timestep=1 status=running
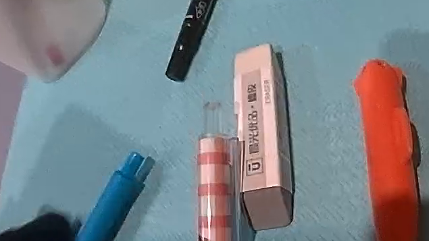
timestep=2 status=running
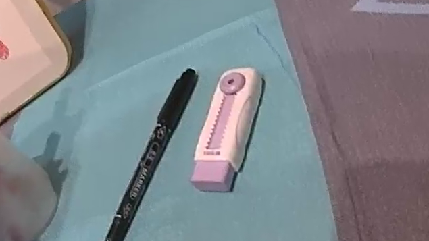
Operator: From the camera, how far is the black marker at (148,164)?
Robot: About 24.7cm
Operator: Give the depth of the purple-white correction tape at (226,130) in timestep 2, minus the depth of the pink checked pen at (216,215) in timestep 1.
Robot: 9.6cm
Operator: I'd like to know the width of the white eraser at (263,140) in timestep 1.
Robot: About 1.7cm
